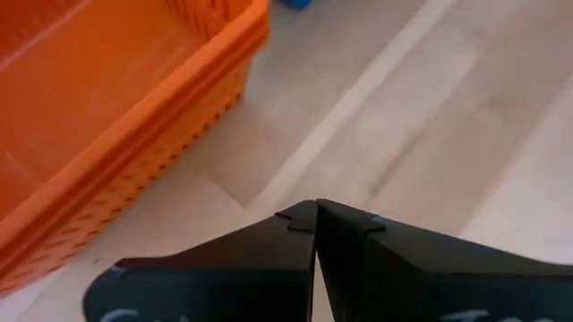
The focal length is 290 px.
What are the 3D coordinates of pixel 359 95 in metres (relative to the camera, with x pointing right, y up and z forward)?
(0.042, 0.041, 0.171)

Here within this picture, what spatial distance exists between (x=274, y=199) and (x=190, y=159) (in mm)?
51

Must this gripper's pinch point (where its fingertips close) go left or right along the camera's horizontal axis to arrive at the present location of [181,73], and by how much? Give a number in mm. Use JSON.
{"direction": "left", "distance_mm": 48}

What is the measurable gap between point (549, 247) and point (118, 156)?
217 mm

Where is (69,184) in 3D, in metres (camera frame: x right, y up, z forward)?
(-0.071, -0.007, 0.093)

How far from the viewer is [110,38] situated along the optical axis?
16.9cm

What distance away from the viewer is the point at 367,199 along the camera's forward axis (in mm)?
158

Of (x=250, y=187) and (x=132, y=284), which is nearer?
(x=132, y=284)

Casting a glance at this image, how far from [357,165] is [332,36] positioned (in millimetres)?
82

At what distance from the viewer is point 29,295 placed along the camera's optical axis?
14.0 cm

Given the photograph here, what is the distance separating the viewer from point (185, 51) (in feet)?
0.560

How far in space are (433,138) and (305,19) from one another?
0.348ft

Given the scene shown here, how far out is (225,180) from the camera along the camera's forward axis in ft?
0.514

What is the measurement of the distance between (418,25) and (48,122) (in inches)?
8.89

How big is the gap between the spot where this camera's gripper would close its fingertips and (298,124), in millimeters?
70

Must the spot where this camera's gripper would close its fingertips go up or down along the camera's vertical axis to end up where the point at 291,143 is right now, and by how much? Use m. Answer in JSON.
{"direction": "up", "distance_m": 0.030}

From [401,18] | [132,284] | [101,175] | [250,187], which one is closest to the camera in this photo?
[132,284]

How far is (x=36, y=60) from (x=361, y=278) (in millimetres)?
208

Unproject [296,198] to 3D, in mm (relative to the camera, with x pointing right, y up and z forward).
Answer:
(4, -18, 157)

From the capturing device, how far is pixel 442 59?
179mm

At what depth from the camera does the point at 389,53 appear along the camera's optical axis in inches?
7.01

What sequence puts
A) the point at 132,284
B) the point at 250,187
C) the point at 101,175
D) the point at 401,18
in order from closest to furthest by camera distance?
the point at 132,284
the point at 101,175
the point at 250,187
the point at 401,18

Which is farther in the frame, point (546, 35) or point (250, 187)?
point (546, 35)

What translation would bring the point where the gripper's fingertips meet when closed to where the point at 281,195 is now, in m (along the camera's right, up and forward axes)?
(-0.014, 0.002, 0.047)

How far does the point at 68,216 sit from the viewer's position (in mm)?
99

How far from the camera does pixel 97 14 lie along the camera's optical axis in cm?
17.4

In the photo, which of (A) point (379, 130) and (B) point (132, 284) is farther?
(A) point (379, 130)
